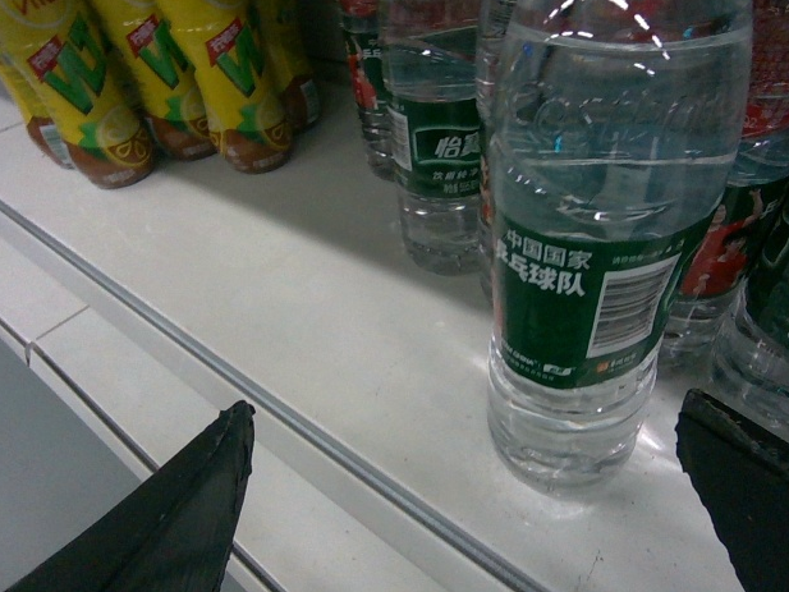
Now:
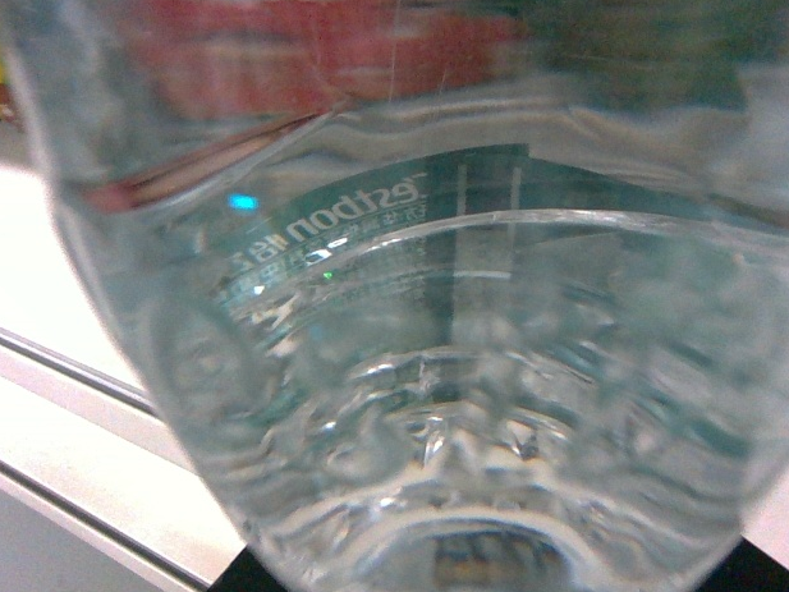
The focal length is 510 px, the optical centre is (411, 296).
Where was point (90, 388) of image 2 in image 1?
[304, 437]
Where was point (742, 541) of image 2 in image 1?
on the gripper
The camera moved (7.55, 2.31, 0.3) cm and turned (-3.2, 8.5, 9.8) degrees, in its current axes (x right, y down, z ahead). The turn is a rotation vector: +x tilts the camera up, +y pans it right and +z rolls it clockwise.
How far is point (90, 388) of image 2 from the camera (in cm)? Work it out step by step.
In image 1: (304, 437)
Lens distortion: small
Without the rotation = (304, 437) rotated by (3.2, -8.5, -9.8) degrees = (249, 435)
Parallax in x = 249 − 90 = 159 px
Pixels from centre = 249 − 411 = -162 px
Depth = (focal length × move right − pixels from centre × move ahead) ÷ parallax = (510 × 7.55 − (-162) × 0.3) ÷ 159 = (3850.5 − (-48.6)) ÷ 159 = 3899.1 ÷ 159 = 24.5 cm
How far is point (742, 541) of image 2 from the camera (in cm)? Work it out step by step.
In image 1: it moves with the camera, so can't triangulate
Depth by eye ≈ 7.6 cm
